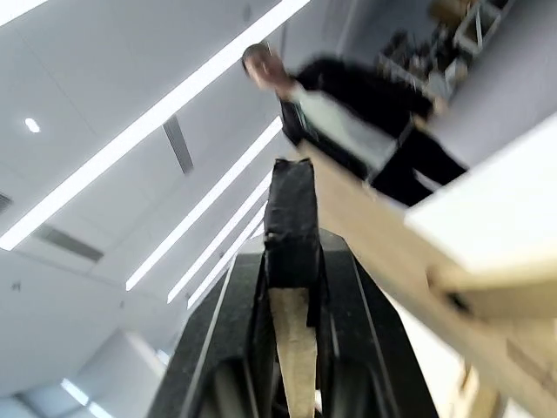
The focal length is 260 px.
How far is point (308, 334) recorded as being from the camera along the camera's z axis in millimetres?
79

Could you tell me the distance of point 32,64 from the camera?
4.602ft

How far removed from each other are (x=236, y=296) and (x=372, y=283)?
34 mm

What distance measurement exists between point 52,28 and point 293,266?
6.903ft

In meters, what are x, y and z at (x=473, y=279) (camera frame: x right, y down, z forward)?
(0.070, 0.022, 0.100)

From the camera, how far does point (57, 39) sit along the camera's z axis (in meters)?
1.426

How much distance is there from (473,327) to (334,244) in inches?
3.02

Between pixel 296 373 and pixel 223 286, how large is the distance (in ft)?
0.156

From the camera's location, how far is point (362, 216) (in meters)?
0.146

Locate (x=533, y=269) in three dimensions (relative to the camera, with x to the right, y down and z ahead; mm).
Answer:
(75, 15, 80)

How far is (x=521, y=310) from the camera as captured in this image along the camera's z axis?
0.089 m

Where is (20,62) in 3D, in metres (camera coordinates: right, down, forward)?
(-1.414, -0.842, 1.354)

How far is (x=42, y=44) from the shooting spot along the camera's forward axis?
4.546ft

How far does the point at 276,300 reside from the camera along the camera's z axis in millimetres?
71

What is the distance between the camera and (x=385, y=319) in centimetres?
6.0

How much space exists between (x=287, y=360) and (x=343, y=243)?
1.69 inches

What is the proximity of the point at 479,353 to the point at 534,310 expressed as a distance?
0.106ft

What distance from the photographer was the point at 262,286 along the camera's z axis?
0.068 m
